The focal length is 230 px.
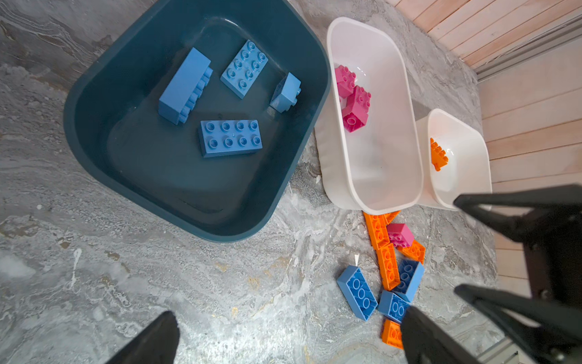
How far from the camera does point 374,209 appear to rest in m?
0.292

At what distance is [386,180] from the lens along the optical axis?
393mm

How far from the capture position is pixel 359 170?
374 mm

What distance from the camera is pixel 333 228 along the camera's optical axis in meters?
0.332

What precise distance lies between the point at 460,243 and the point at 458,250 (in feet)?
0.063

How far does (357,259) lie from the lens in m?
0.348

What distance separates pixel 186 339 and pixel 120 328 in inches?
2.28

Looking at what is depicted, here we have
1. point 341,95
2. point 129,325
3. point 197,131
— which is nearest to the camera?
point 129,325

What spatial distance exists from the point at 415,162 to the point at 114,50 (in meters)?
0.378

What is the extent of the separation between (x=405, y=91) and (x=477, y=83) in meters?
0.539

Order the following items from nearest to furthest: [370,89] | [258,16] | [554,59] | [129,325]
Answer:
[129,325] → [258,16] → [370,89] → [554,59]

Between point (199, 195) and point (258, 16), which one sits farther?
point (258, 16)

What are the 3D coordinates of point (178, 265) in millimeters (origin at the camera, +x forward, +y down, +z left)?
(222, 78, 111)

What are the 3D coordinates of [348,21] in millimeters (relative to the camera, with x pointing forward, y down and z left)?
(309, -196, -75)

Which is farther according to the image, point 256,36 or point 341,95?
point 341,95

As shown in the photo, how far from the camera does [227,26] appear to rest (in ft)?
0.921

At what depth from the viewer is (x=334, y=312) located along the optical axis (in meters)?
0.312

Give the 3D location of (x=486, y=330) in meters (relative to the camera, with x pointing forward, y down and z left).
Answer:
(0.546, 0.336, -0.475)

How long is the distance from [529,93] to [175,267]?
0.938m

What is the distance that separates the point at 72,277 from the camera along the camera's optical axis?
181 mm

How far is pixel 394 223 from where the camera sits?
410 millimetres

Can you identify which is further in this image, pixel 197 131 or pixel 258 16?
pixel 258 16

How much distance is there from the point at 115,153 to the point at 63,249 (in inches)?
3.26
